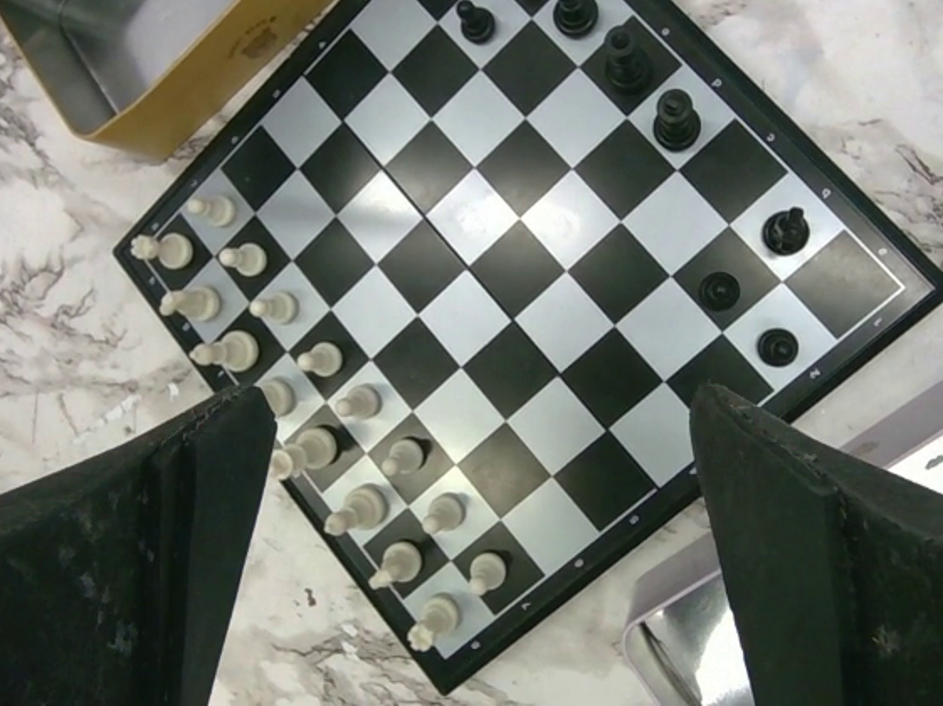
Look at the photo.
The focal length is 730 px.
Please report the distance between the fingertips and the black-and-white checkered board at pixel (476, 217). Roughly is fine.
Something like 8 in.
